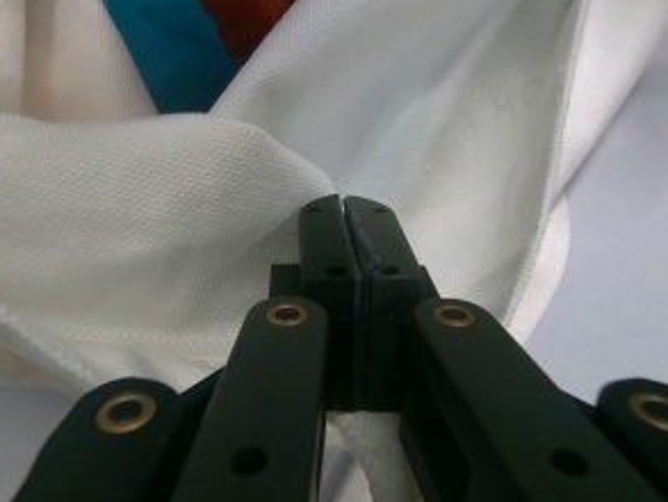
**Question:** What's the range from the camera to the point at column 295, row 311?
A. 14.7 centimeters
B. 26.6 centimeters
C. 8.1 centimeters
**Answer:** C.

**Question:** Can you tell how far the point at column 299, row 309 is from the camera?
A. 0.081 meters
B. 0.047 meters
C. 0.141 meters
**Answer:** A.

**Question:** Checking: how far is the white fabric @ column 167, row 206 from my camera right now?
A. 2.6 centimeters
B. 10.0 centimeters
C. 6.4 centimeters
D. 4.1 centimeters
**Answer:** B.

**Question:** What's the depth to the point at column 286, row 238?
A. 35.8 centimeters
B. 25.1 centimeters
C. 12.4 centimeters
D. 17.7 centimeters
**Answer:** C.

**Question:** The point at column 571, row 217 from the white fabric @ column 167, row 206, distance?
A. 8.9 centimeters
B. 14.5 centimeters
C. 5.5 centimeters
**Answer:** B.

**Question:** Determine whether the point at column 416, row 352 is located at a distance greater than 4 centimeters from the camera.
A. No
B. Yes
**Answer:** B.

